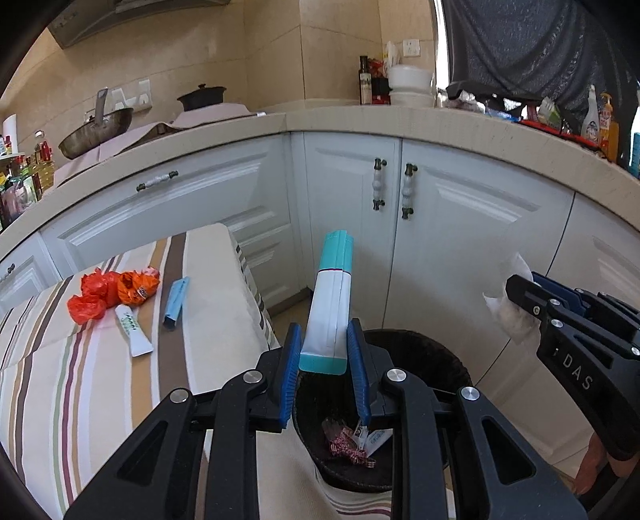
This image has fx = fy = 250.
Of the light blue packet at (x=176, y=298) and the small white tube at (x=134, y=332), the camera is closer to the small white tube.
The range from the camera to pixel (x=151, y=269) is twenty-four centimetres.
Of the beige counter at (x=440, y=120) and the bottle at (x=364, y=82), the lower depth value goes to the beige counter.
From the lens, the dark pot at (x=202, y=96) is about sixty-three centimetres away.
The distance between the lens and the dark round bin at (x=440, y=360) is thirty-six centimetres.
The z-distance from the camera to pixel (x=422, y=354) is thirty-eight centimetres.
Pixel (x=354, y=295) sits seventy-nine centimetres from the camera.
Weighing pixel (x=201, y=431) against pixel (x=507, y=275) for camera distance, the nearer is pixel (x=201, y=431).
